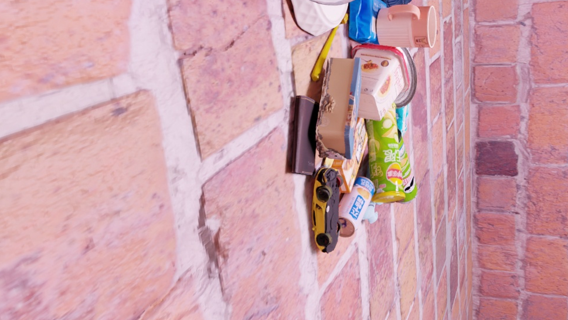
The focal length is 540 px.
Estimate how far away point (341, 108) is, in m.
0.89
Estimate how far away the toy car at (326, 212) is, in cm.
92.7
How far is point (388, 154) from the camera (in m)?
1.11
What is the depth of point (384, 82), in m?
1.01
